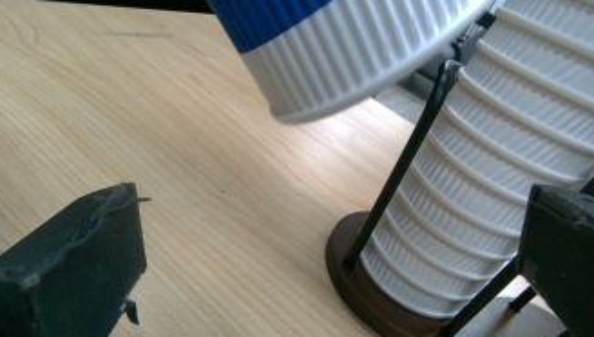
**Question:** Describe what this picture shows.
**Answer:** A blue and white ribbed cup is seen above a light wooden surface, beside a stack of white ribbed cups in a rack, with two dark gripper fingers at the edges.

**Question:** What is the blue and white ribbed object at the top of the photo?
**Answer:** a disposable cup

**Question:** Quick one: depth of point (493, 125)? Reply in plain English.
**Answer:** Around 16.9 cm.

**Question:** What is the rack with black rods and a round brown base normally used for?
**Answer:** holding stacked cups

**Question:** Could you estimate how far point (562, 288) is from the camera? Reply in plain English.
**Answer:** Close to 7.5 cm.

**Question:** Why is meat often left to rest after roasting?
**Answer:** Resting helps the meat keep its juices when it is cut.

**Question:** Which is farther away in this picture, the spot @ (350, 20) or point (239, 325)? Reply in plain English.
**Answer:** It would be point (239, 325).

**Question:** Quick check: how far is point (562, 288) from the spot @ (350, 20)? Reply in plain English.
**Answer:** Close to 7.0 cm.

